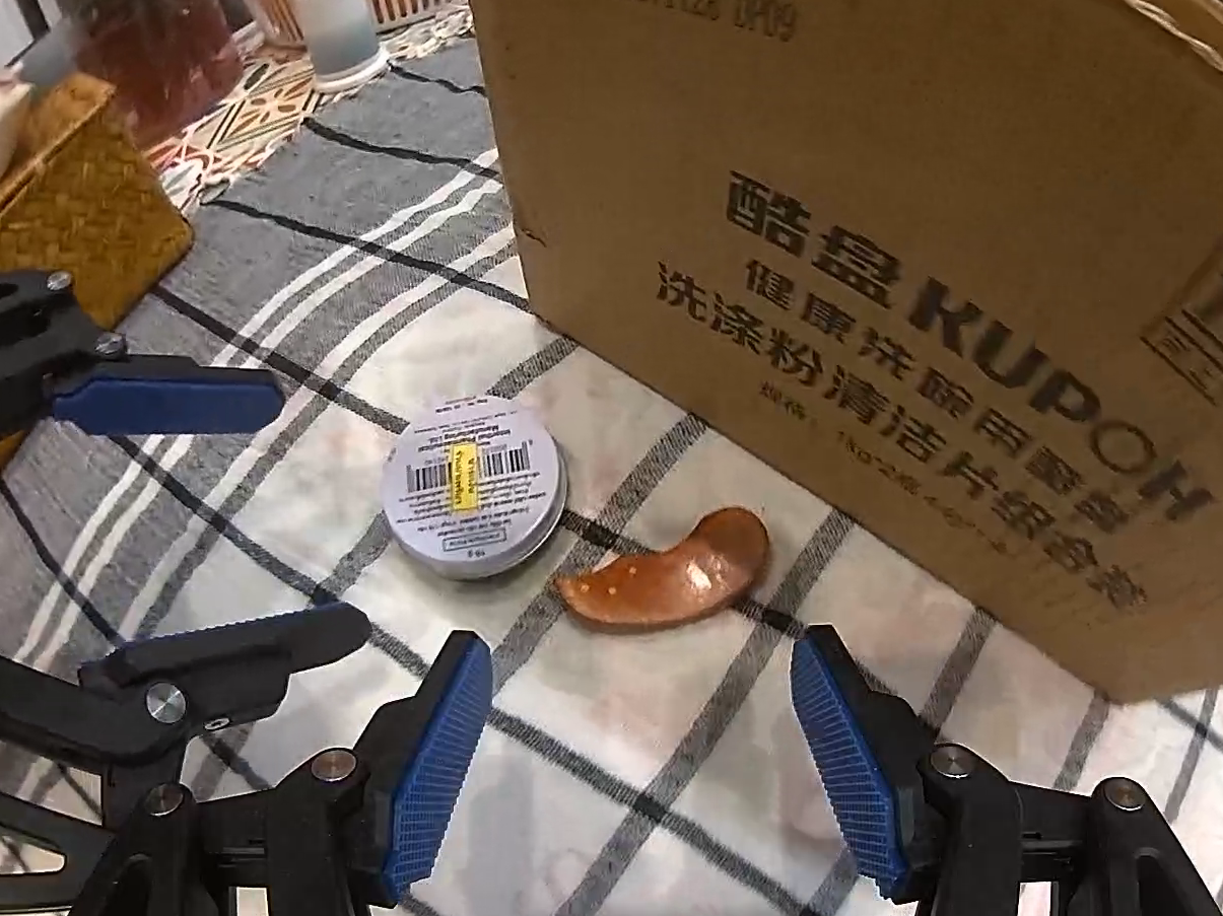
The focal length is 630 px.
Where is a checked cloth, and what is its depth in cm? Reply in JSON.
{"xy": [649, 909], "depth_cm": 12.8}
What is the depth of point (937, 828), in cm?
6.5
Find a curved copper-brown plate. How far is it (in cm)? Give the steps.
Pixel: (699, 575)
Edges: (579, 618), (769, 539)
Size in the image = sqrt((769 - 579)**2 + (618 - 539)**2) = 206 px
Physical size ~ 5.2 cm
Distance from the camera = focal length * physical size / size in the image = 630 * 5.2 / 206 = 15.9 cm
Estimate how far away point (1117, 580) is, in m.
0.105
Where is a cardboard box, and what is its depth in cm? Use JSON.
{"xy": [902, 171], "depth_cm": 7.7}
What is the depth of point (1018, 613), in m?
0.144
